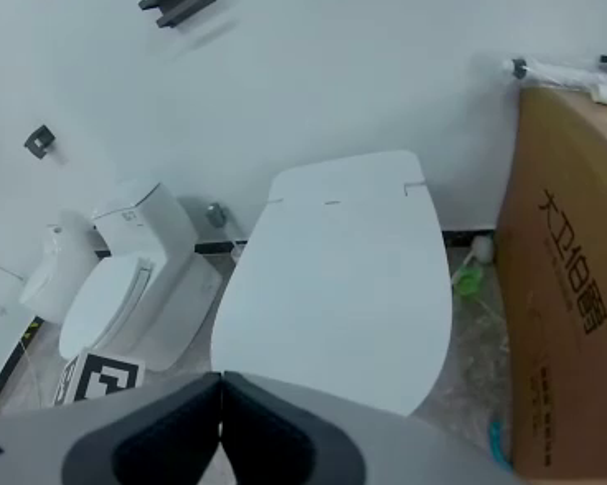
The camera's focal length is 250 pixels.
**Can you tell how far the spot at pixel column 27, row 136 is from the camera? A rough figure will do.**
About 0.82 metres.

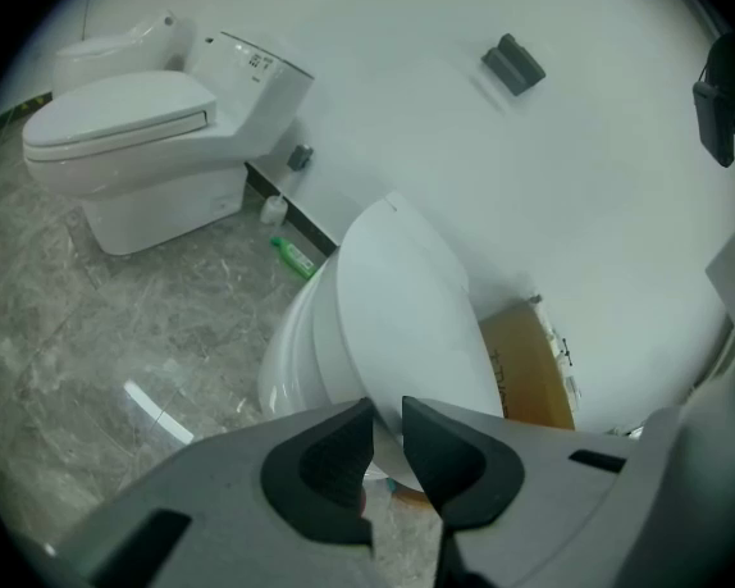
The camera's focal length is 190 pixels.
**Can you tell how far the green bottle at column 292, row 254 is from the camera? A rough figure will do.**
About 0.79 metres.

